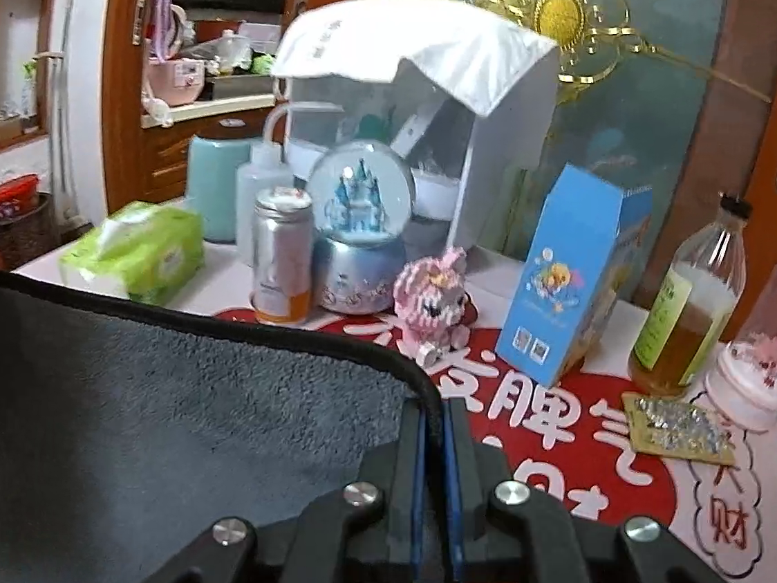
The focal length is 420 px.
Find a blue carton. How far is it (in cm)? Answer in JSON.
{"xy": [569, 280], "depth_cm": 30.7}
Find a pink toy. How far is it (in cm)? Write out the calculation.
Pixel: (438, 294)
Endpoints: (395, 316), (470, 303)
Apparent size = sqrt((470 - 395)**2 + (316 - 303)**2) = 76 px
Real size ~ 6.5 cm
Depth = focal length * real size / apparent size = 420 * 6.5 / 76 = 35.9 cm
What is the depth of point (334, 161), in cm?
34.9
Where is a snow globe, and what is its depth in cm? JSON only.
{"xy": [362, 200], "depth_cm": 36.0}
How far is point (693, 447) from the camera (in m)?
0.303
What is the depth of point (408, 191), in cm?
35.7
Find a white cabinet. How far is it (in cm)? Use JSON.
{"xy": [487, 169], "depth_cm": 44.0}
